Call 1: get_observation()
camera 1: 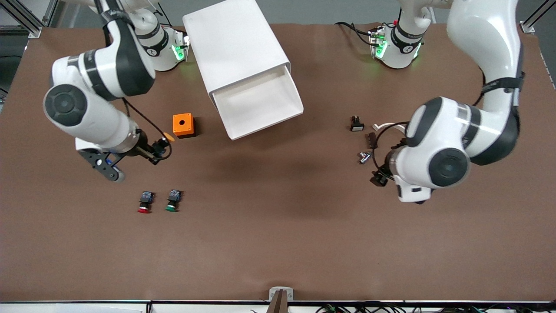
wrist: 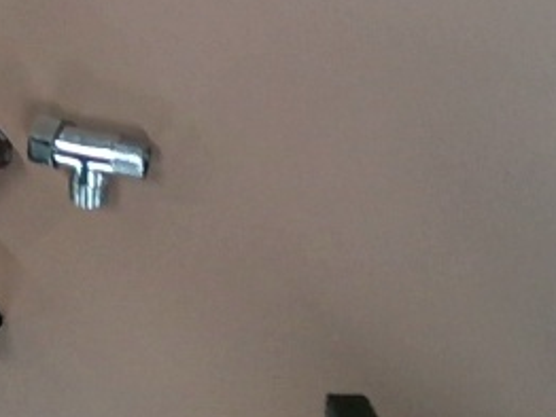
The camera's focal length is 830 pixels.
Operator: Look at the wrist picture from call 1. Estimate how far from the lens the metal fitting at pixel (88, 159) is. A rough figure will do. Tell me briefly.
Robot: Depth: 38 cm.
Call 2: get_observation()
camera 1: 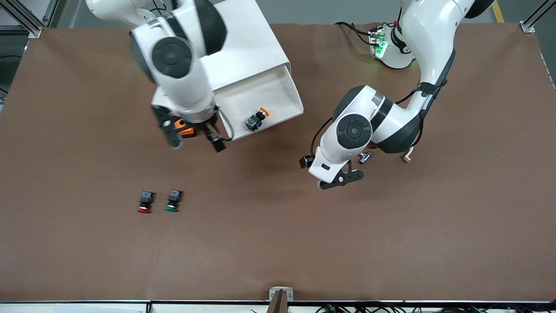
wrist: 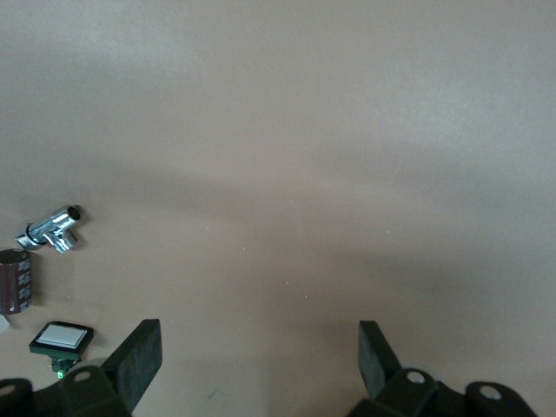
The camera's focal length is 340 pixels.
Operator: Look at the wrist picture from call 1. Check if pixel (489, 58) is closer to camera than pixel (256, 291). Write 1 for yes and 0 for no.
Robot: 1
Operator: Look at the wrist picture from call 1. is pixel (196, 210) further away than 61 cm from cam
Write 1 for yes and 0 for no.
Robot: 0
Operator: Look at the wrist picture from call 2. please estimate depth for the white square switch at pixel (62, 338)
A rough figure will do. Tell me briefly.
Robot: Depth: 35 cm.
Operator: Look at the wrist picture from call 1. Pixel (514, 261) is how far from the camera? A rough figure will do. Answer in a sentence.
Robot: It's roughly 39 cm from the lens.
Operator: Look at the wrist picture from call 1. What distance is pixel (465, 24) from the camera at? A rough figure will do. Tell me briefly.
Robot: Somewhere near 35 cm.
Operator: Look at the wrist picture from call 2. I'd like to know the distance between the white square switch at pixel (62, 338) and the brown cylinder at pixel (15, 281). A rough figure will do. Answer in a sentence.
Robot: They're about 8 cm apart.
